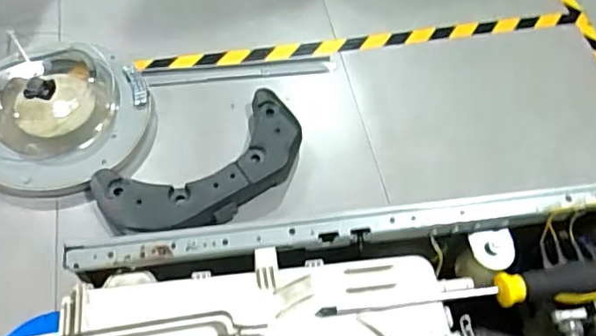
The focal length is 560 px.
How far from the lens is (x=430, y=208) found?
475 millimetres

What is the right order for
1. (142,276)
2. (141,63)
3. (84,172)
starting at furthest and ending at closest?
1. (141,63)
2. (84,172)
3. (142,276)

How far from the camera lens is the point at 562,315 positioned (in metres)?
0.459

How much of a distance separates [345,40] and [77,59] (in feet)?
2.101

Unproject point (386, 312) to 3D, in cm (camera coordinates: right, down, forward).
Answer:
(6.9, 11.2, 44.3)

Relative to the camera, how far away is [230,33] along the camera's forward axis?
1372mm

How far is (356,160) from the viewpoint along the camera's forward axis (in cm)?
135.8

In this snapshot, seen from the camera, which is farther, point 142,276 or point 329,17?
point 329,17

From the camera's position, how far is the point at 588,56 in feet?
4.476

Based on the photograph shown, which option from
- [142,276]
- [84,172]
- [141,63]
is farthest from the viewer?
[141,63]

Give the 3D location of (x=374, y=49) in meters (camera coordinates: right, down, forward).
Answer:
(0.191, -0.296, 1.413)

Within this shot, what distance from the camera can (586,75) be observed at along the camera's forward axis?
1.349m

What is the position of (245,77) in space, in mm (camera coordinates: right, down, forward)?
(-129, -221, 1372)

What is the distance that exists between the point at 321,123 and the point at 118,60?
19.95 inches

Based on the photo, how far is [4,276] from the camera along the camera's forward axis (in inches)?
46.22

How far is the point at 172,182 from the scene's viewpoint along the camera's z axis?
1.217m

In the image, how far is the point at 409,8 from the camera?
141.3cm

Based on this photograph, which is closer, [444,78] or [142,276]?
[142,276]

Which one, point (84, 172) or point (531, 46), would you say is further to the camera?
point (531, 46)

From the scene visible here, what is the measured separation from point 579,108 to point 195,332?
118.9 cm

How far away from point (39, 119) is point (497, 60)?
108.3cm

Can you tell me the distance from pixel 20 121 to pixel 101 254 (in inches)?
37.01

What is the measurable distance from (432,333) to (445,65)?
1.068 m
